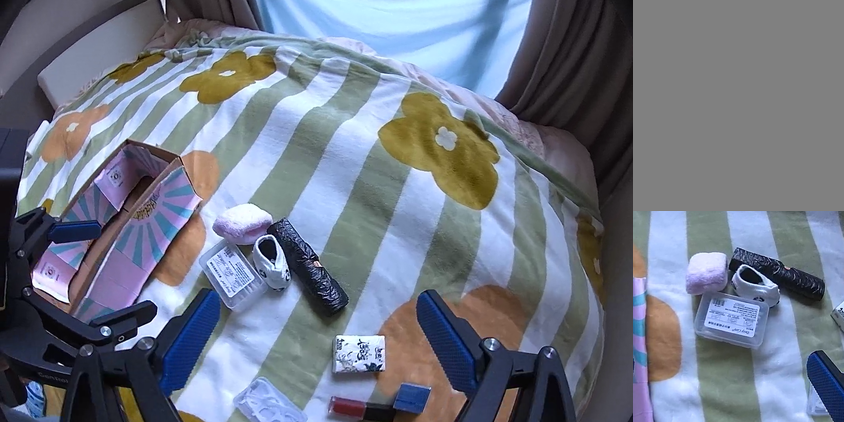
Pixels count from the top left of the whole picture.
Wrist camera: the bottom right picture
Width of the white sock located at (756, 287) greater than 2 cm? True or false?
true

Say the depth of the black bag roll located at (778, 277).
28.1 cm.

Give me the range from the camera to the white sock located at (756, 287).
It's roughly 25.8 cm from the lens.

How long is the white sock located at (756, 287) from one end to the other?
About 7.0 cm.

